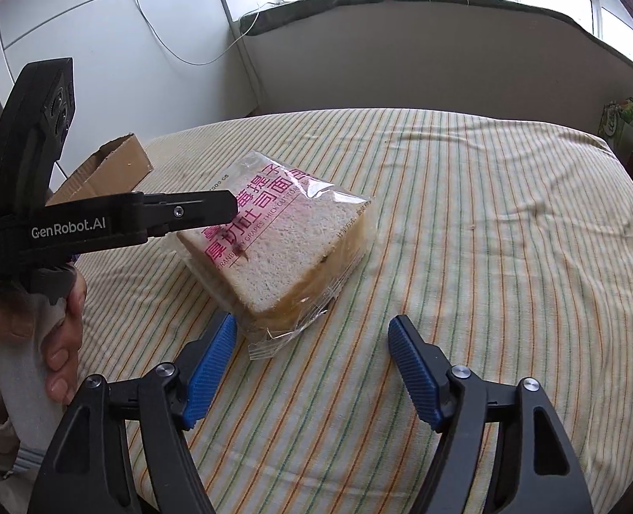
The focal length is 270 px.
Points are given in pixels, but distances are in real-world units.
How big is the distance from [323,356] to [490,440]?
0.090 meters

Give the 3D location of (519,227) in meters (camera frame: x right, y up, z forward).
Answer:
(0.134, 0.018, 0.137)

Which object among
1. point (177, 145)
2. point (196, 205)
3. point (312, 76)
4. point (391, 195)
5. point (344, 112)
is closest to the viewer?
point (196, 205)

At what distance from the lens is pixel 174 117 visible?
49.7 centimetres

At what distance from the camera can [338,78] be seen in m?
0.600

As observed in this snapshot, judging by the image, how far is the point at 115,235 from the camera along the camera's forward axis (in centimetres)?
7.4

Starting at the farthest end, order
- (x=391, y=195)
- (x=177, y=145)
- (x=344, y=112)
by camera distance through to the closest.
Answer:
(x=177, y=145)
(x=344, y=112)
(x=391, y=195)

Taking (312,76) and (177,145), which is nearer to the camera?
(177,145)

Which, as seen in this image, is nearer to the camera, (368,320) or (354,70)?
(368,320)

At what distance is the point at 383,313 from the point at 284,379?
2.26 inches

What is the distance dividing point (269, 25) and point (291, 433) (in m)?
0.831

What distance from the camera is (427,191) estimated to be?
0.574ft

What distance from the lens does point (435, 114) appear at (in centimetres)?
24.7

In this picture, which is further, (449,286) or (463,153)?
(463,153)

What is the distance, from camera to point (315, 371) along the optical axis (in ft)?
0.378

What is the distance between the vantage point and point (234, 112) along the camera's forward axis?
67.7 centimetres

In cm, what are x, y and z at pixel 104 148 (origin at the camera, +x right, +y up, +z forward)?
(-36.8, 18.7, 32.4)

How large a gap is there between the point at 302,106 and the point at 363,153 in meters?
0.618

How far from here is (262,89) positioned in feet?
2.293

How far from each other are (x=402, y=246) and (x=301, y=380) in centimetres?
9.3

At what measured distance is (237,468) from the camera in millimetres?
89

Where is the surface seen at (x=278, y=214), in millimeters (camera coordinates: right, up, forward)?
(-19, 21, 132)
